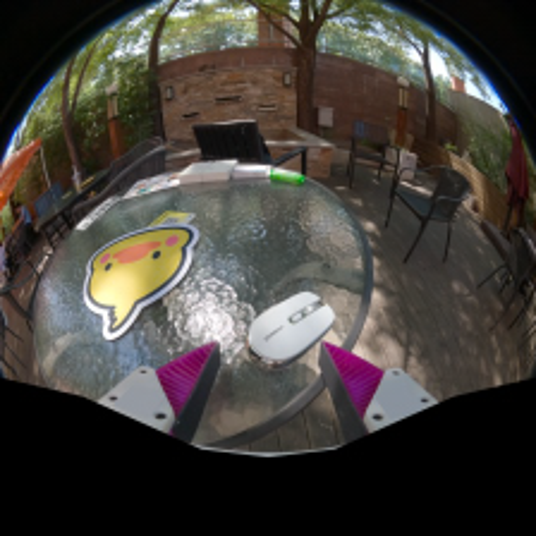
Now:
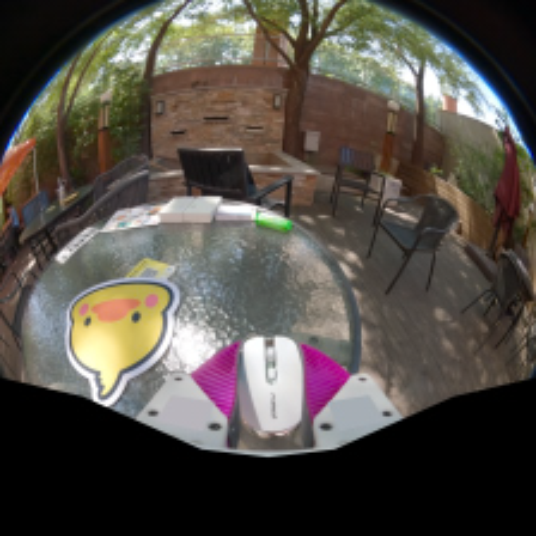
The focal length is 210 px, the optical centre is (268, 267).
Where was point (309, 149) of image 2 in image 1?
[324, 125]
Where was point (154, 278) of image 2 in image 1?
[175, 224]
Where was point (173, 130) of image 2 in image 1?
[185, 113]
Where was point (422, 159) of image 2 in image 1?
[436, 135]
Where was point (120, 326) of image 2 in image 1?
[140, 264]
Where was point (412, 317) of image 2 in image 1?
[430, 286]
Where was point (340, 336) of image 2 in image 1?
[352, 264]
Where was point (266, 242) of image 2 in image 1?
[282, 196]
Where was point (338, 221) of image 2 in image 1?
[355, 192]
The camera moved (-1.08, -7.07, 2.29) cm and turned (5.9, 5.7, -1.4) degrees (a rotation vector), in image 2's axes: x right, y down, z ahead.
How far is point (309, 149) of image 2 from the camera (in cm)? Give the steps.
Same point in image 1: (324, 125)
Lens distortion: too large to triangulate
Depth ≈ 385.9 cm
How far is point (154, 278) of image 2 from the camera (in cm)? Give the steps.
Same point in image 1: (175, 224)
Lens distortion: too large to triangulate
Depth ≈ 34.0 cm
